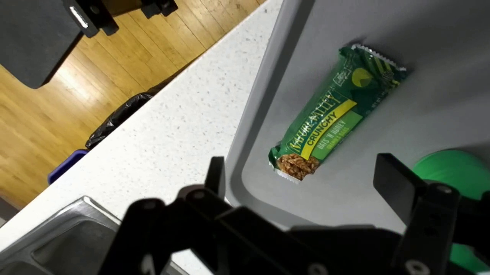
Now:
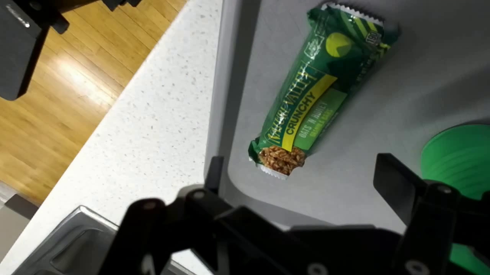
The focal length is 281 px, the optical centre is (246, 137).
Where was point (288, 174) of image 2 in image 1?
[301, 179]
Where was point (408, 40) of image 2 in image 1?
[413, 79]
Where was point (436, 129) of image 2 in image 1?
[427, 152]
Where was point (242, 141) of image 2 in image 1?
[261, 148]
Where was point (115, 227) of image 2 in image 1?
[116, 221]
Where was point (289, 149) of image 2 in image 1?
[307, 157]
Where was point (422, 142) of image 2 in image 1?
[414, 162]
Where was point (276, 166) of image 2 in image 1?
[291, 172]
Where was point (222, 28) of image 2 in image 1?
[266, 52]
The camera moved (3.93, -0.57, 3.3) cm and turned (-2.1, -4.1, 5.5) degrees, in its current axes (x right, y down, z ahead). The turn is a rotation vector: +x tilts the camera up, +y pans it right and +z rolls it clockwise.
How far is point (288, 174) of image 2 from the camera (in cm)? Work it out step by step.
Match in image 1: (301, 179)
Lens distortion: small
Without the rotation = (301, 179) rotated by (2.1, 4.1, -5.5) degrees = (325, 163)
Disparity in x = 325 - 288 = 37 px
Pixels from centre = 325 - 246 = 79 px
Depth = (focal length * move right - pixels from centre * move ahead) / disparity = (281 * 3.93 - 79 * 3.3) / 37 = (1104.33 - 260.7) / 37 = 843.63 / 37 = 22.8 cm
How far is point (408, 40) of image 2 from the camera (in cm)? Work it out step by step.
Match in image 1: (413, 79)
Lens distortion: small
Without the rotation = (413, 79) rotated by (2.1, 4.1, -5.5) degrees = (436, 48)
Disparity in x = 436 - 408 = 28 px
Pixels from centre = 436 - 246 = 190 px
Depth = (focal length * move right - pixels from centre * move ahead) / disparity = (281 * 3.93 - 190 * 3.3) / 28 = (1104.33 - 627) / 28 = 477.33 / 28 = 17.0 cm
